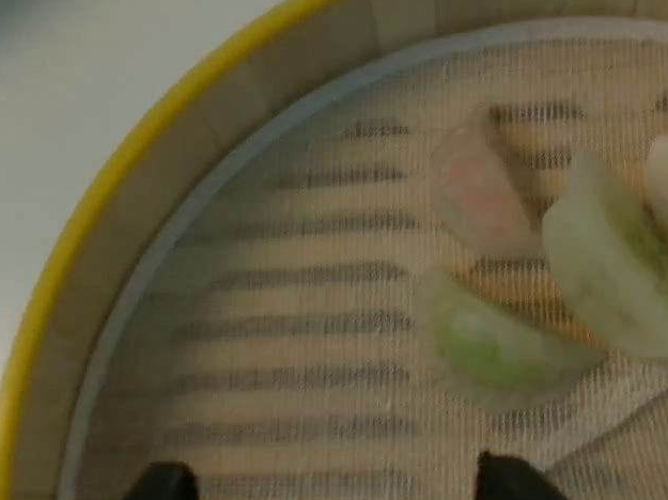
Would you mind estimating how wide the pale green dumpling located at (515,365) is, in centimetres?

2.3 cm.

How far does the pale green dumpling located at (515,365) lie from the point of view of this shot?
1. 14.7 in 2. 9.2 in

2

